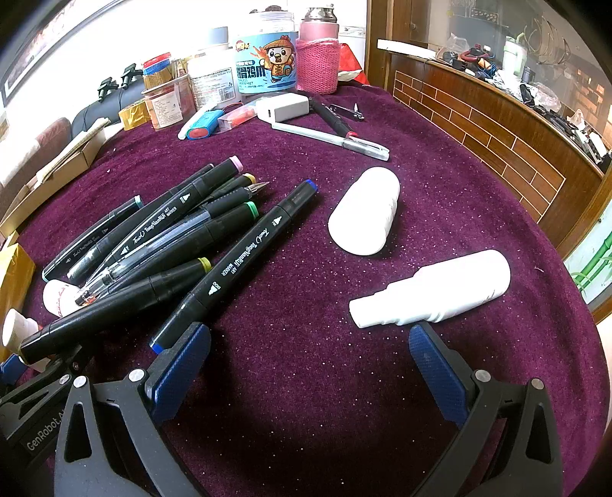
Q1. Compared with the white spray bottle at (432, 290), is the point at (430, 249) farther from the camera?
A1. yes

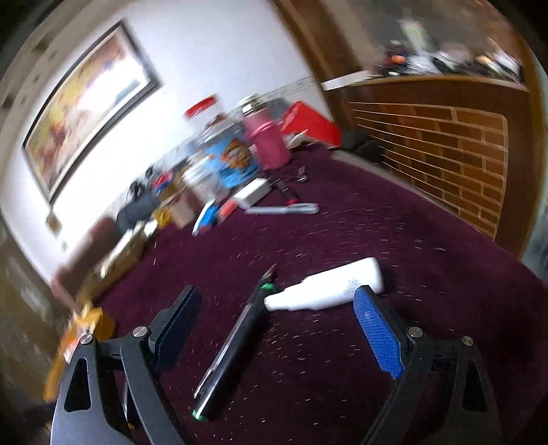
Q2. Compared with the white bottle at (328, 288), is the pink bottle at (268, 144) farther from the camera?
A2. yes

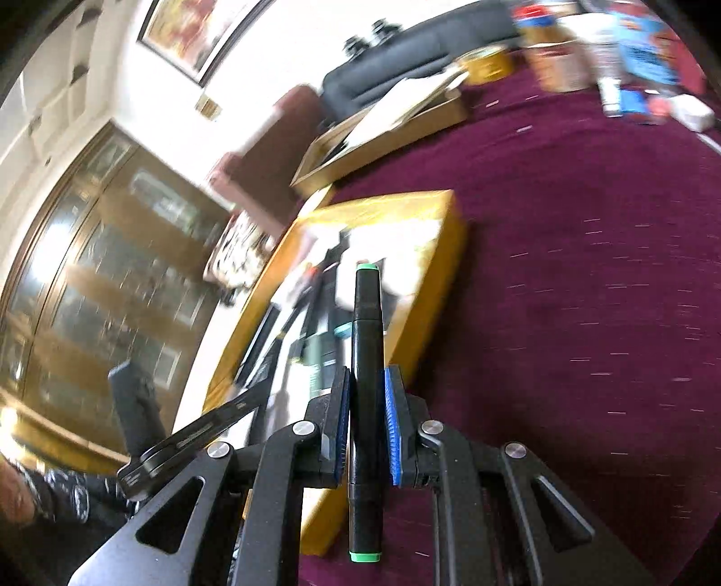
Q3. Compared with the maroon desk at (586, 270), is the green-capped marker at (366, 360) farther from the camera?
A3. no

